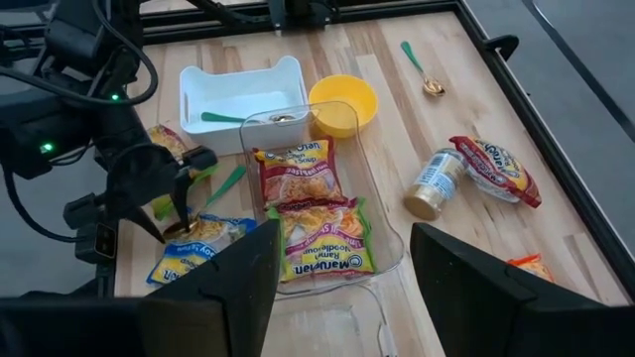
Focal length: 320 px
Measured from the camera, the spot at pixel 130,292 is 0.444 meters away.
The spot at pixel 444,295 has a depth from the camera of 0.084 meters.
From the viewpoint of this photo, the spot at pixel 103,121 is 0.347 meters away.
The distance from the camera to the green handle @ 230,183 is 0.525 meters.
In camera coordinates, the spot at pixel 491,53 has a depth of 0.672 meters.
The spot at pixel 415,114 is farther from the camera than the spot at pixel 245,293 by 0.537 meters.
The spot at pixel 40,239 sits 1.297 meters from the camera.
